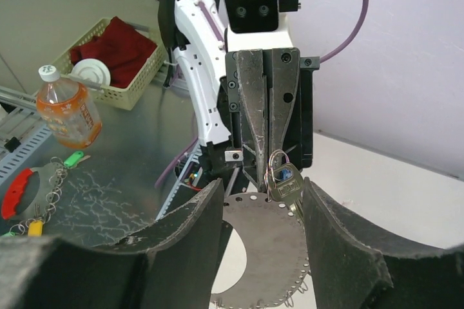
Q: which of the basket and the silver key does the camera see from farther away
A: the basket
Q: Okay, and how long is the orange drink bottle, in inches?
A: 7.7 inches
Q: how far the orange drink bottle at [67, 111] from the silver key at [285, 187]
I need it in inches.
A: 23.1 inches
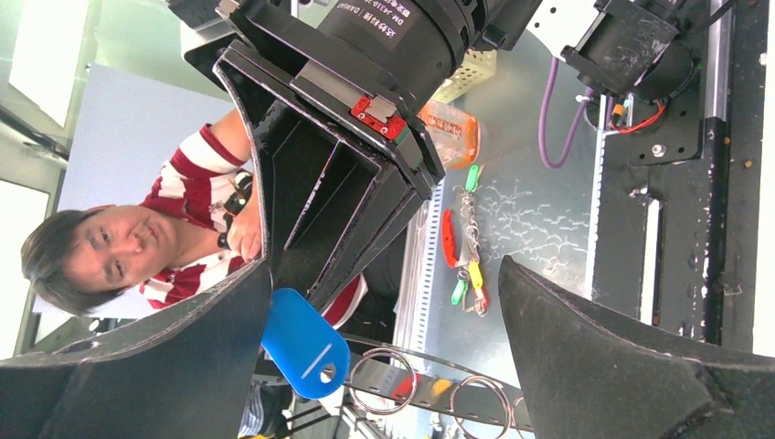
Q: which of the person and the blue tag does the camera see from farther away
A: the person
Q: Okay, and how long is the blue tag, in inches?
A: 1.4 inches
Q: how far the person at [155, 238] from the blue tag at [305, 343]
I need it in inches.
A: 33.4 inches
